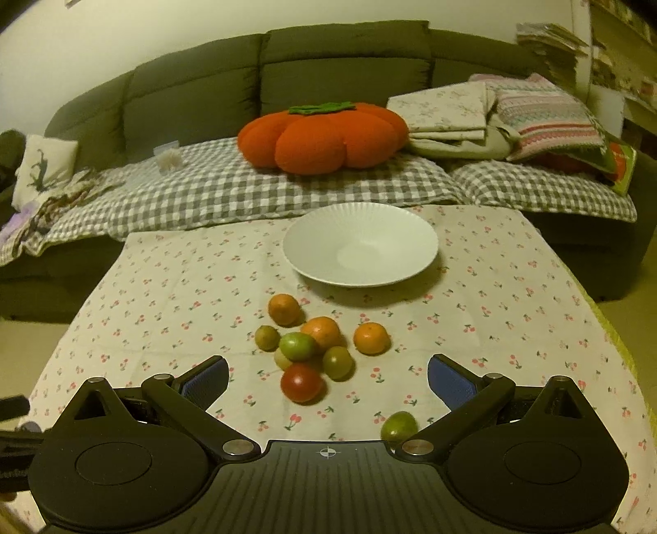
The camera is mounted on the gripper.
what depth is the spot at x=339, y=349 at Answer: Maybe 29.3 cm.
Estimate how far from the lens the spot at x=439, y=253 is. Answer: 43.7 cm or so.
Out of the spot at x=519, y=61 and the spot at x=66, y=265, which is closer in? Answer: It's the spot at x=66, y=265.
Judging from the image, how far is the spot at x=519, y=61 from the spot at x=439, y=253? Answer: Looks like 103.1 cm.
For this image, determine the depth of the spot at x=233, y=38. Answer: The spot at x=233, y=38 sits about 85.1 cm away.
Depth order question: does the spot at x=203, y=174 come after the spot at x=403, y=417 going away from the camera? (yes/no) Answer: Yes.
